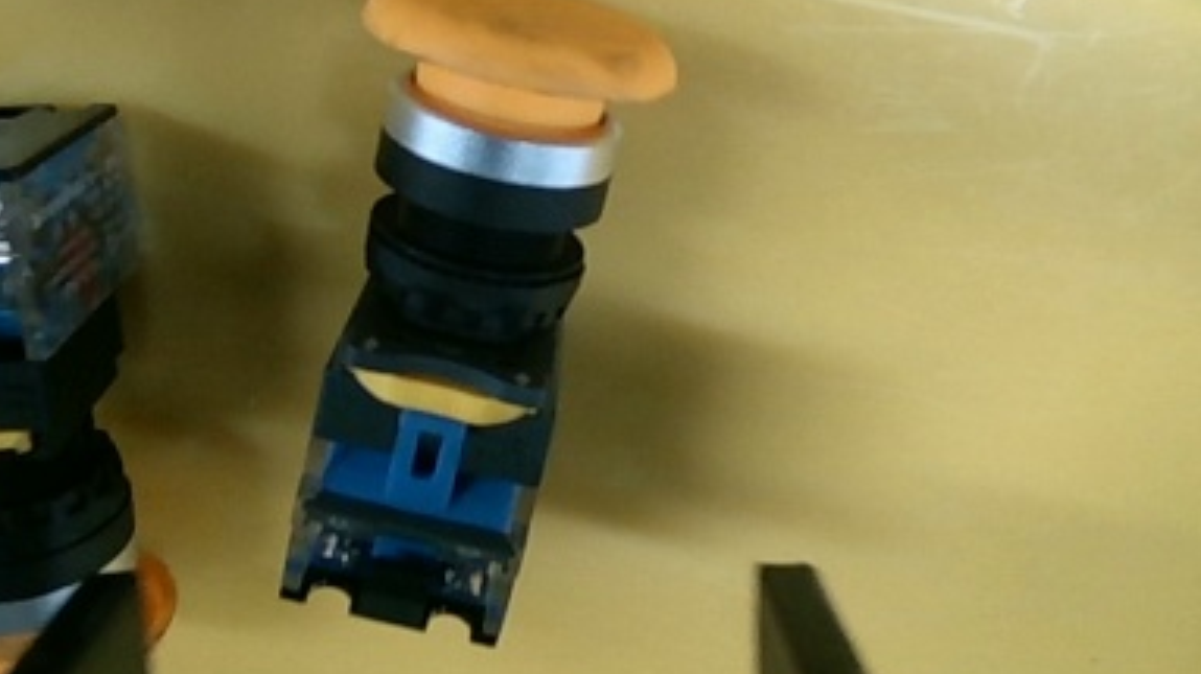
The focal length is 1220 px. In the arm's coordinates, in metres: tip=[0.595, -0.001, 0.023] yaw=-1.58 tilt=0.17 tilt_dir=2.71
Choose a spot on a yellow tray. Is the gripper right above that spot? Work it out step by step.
Yellow tray: at (1058, 286)
Spot straight below the gripper: (450, 606)
Offset right in the picture ≈ 0.085 m
Offset up in the picture ≈ 0.038 m
Picture right, in the arm's axes = (cos(yaw), sin(yaw)) = (cos(-1.58), sin(-1.58)) = (-0.009, -1.000)
Picture up, in the arm's axes = (-sin(yaw), cos(yaw)) = (1.000, -0.009)
Move = offset right * picture right + offset up * picture up = 0.085 * (-0.009, -1.000) + 0.038 * (1.000, -0.009) = (0.037, -0.085) m
Target = tip + move = (0.595, -0.001) + (0.037, -0.085) = (0.632, -0.086) m
Distance to move = sqrt(0.037^2 + (-0.085)^2) = 0.093 m
Lined up (within 0.02 m)? 0.093 >= 0.02, so no
